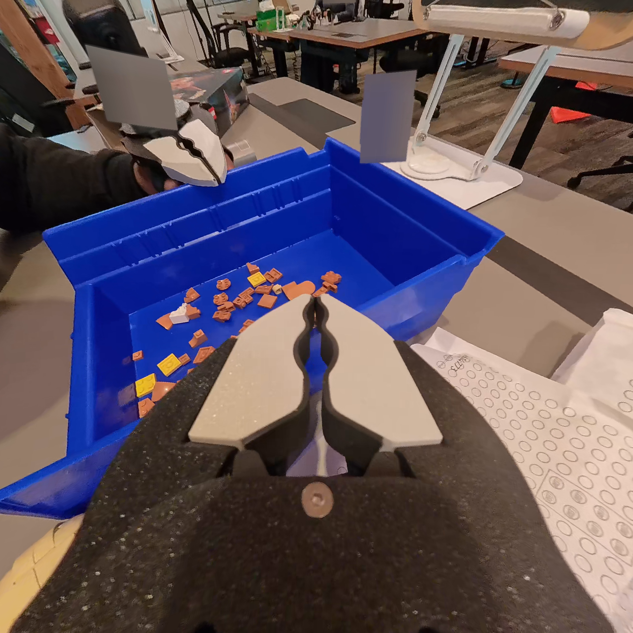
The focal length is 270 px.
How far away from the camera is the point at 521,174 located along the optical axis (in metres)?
0.382

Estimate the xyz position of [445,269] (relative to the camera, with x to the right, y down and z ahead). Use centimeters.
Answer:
(7.5, -2.7, 15.4)

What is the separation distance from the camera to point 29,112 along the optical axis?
5.175 feet

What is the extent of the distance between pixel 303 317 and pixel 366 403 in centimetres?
4.5

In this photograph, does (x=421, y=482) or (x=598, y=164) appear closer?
(x=421, y=482)

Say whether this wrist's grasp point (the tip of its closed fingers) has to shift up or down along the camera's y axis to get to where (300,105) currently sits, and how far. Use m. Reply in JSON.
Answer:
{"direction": "up", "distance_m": 0.535}

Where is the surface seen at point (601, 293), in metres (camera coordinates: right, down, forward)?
(0.269, -0.022, 0.251)

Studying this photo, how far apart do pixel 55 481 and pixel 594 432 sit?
0.268 metres

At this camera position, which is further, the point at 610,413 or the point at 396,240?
the point at 396,240

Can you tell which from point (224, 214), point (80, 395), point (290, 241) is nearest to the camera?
point (80, 395)

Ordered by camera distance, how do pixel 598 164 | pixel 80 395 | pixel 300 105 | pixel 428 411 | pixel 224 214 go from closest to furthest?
pixel 428 411 → pixel 80 395 → pixel 224 214 → pixel 300 105 → pixel 598 164

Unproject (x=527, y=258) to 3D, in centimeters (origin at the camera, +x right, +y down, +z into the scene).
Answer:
(22.8, -6.2, 28.6)

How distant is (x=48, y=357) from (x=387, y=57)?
298.0 centimetres

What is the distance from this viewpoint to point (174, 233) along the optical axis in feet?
0.869

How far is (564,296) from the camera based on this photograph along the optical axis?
25.3 centimetres

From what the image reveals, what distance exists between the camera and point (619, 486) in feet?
0.437

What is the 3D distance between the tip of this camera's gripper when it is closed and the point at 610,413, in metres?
0.181

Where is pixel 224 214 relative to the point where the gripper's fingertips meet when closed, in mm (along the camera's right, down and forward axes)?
(-96, -97, 132)

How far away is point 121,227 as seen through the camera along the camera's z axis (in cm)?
24.2

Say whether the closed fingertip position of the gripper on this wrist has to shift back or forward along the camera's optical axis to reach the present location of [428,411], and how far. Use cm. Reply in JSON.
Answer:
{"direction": "back", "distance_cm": 7.3}

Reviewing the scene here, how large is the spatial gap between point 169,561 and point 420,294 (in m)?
0.157

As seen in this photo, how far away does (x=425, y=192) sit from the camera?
20.1 centimetres

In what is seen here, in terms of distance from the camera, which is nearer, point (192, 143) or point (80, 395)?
point (80, 395)

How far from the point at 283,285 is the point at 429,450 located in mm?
251

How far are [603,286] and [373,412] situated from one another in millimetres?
324

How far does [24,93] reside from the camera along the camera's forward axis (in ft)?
5.243

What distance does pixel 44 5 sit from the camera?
13.709ft
